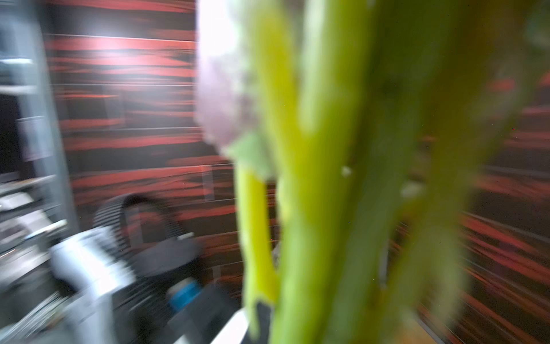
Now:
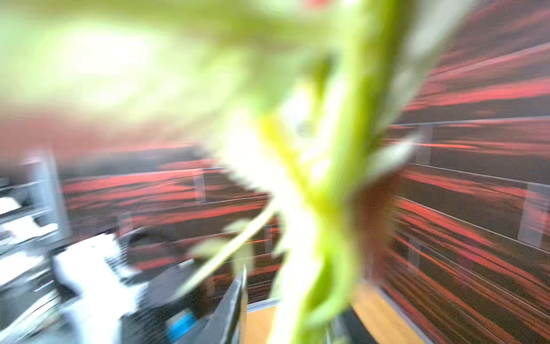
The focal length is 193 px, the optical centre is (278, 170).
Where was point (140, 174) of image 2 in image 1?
[148, 169]
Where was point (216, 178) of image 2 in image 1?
[224, 174]
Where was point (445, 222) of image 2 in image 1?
[475, 224]
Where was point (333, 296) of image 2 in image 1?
moved
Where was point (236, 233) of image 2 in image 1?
hidden
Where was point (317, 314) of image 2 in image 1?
moved
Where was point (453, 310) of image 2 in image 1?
[483, 322]
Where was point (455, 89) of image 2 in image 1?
hidden
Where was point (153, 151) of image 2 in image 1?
[162, 146]
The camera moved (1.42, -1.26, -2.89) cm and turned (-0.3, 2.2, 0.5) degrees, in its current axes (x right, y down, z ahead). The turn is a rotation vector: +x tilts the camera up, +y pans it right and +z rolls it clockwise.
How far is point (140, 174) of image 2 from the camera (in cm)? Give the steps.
Match in image 1: (148, 169)
Lens distortion: small
Corrected for the turn = (148, 169) rotated by (0.3, -2.2, -0.5) degrees = (137, 169)
Shift in y = 169 - 174 = -5 px, too small to triangulate
Depth by eye: about 58.9 cm
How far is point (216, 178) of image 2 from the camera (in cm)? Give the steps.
Match in image 1: (224, 174)
Lens distortion: small
Corrected for the turn = (224, 174) rotated by (0.3, -2.2, -0.5) degrees = (216, 174)
Shift in y = 174 - 178 = -4 px, too small to triangulate
Depth by eye: about 65.5 cm
